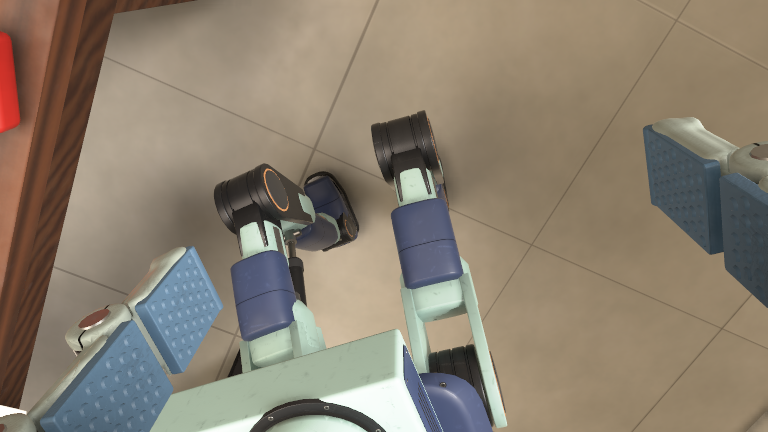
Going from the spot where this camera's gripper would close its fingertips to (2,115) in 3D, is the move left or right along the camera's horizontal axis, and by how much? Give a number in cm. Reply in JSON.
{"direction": "left", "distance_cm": 35.8}

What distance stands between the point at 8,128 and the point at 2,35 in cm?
8.3

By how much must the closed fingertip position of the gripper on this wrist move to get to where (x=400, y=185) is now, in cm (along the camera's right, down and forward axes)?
(1.6, -4.9, 66.8)

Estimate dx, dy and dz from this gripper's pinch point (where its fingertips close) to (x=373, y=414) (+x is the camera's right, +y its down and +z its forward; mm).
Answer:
(-19, 178, 333)

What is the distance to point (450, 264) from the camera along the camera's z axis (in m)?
0.755

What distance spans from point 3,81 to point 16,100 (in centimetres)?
2.6

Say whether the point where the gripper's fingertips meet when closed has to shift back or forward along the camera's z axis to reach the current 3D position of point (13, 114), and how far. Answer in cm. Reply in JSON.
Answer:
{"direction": "forward", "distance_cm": 34.9}

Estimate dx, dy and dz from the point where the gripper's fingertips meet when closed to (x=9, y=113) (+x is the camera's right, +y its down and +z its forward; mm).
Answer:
(-357, -98, 343)

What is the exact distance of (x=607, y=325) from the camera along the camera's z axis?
1511 mm

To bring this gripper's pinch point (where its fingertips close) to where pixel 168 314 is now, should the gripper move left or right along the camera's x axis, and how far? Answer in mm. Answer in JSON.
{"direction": "left", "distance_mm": 70}

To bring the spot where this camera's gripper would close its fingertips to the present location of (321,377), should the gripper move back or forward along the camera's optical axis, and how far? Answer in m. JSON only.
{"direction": "forward", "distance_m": 0.358}

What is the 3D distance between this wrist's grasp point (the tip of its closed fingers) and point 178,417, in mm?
483

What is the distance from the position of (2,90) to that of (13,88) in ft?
0.051

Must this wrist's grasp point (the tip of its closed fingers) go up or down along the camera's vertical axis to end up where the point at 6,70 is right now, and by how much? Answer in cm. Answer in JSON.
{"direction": "up", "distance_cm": 13.4}

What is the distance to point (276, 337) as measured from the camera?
2.633 ft

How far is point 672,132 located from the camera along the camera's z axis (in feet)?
0.467

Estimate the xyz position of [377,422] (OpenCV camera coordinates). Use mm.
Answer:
(-6, 190, 507)

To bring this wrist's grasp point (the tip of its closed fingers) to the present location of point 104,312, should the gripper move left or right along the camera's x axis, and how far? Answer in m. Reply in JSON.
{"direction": "left", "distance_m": 0.083}

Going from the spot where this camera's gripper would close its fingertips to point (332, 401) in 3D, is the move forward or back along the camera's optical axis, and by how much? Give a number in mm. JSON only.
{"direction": "forward", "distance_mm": 328}

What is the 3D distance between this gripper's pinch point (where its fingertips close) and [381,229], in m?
1.238
